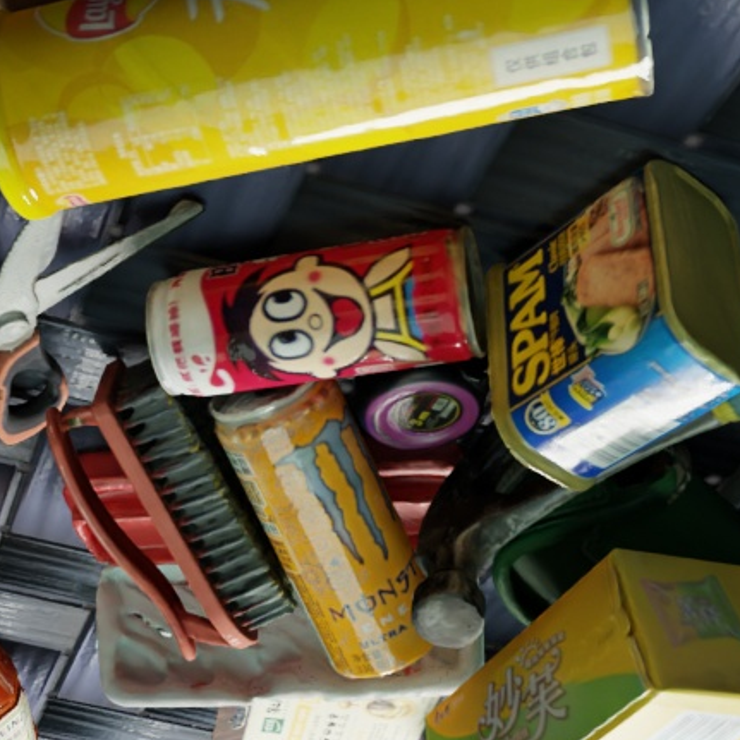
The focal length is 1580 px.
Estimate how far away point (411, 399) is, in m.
0.67
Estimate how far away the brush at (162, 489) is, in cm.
72.3
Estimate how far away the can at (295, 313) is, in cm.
64.6
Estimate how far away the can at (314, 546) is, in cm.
71.1
